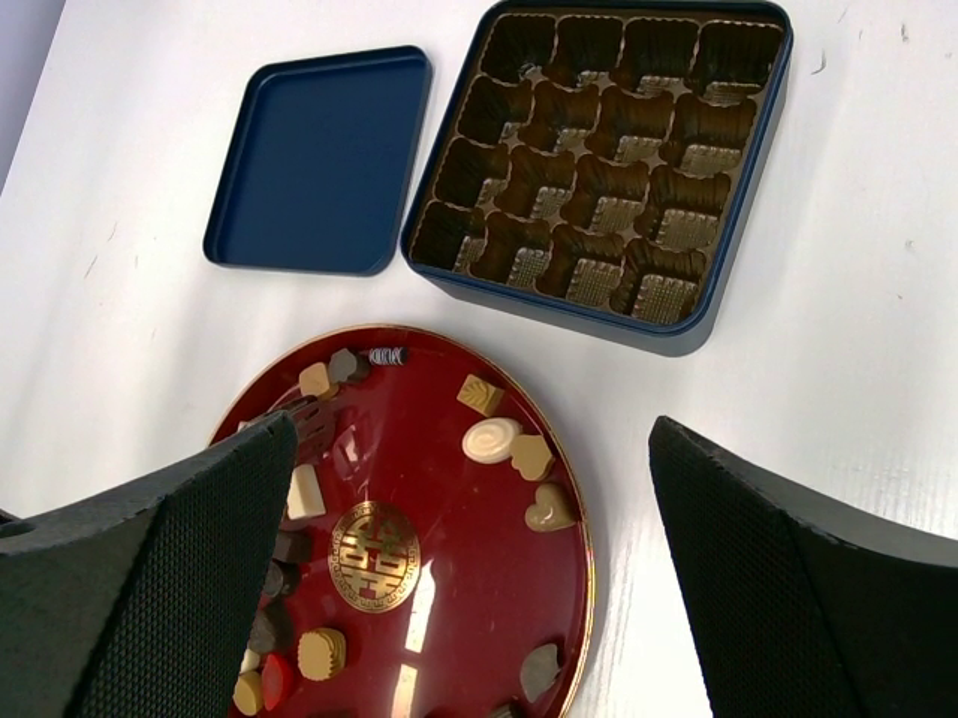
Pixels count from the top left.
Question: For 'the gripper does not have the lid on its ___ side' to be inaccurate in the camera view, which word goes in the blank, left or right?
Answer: left

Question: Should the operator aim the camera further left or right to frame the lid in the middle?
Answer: left

